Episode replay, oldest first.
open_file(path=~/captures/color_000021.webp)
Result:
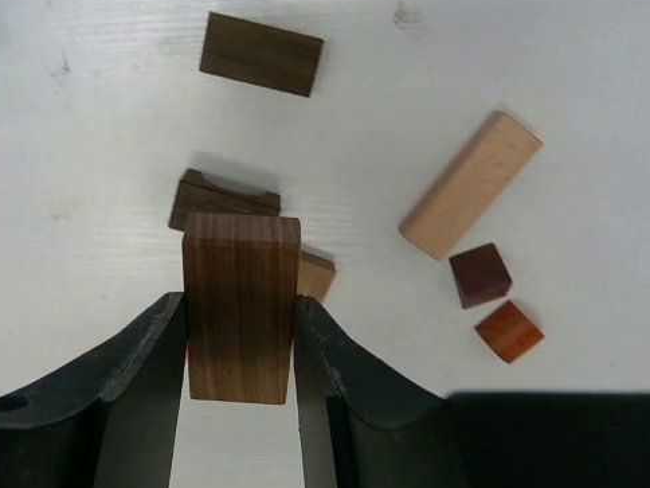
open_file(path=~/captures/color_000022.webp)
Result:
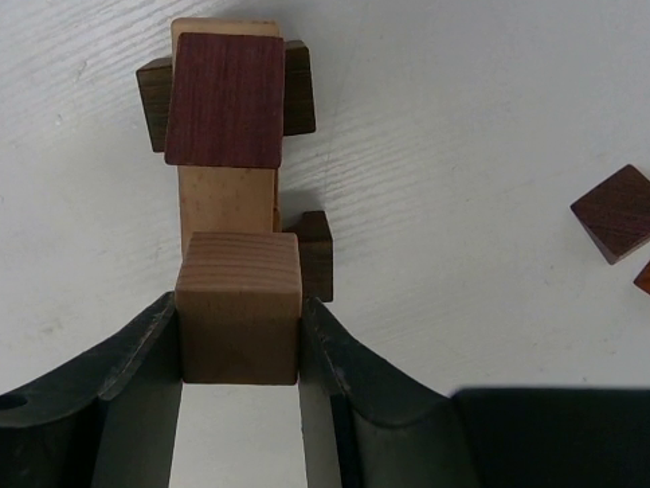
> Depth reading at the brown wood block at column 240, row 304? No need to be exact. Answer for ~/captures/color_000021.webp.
The range from the camera to the brown wood block at column 240, row 304 is 141 millimeters.
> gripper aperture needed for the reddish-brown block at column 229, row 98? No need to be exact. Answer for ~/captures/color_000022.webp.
The reddish-brown block at column 229, row 98 is roughly 29 millimeters across.
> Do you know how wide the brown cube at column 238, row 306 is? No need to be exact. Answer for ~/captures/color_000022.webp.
To fit around the brown cube at column 238, row 306, the fingers should spread 30 millimeters.
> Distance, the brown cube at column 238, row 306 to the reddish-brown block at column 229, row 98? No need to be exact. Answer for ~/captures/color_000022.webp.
Measured point to point, the brown cube at column 238, row 306 and the reddish-brown block at column 229, row 98 are 55 millimeters apart.
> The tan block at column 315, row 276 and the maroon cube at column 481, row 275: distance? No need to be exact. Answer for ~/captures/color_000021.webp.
Between the tan block at column 315, row 276 and the maroon cube at column 481, row 275, the distance is 104 millimeters.
